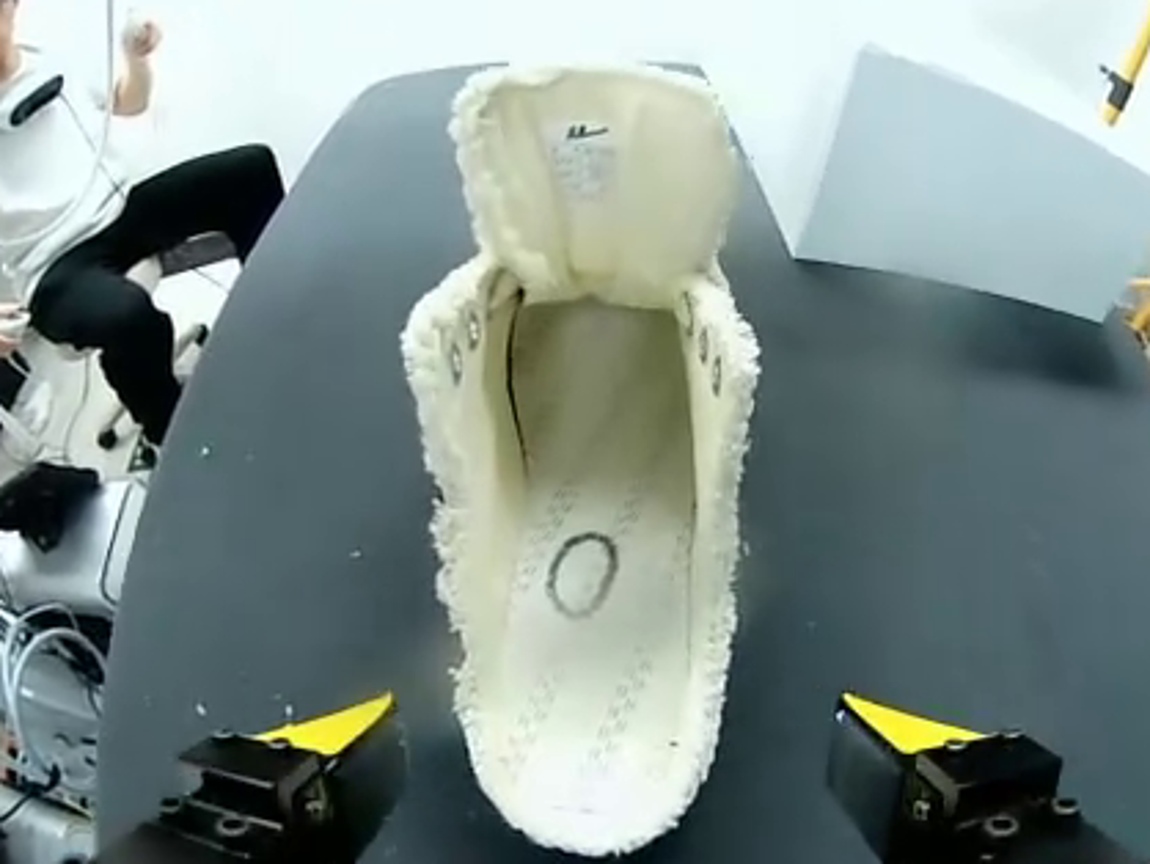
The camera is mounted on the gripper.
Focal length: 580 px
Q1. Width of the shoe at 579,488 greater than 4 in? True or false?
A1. False

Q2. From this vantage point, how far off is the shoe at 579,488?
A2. Maybe 21.4 cm.

